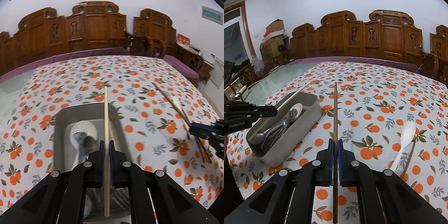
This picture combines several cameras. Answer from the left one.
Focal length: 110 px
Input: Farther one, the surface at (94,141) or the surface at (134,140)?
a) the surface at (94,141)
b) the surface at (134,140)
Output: b)
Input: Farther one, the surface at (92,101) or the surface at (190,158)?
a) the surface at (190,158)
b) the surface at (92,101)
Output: b)
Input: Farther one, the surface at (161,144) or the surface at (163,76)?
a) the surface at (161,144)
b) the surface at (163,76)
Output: b)
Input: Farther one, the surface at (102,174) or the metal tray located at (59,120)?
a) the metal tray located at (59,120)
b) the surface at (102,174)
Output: a)
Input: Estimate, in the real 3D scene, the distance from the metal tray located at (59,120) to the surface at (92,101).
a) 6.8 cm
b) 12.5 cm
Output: b)
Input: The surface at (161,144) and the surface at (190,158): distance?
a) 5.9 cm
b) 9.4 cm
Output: b)
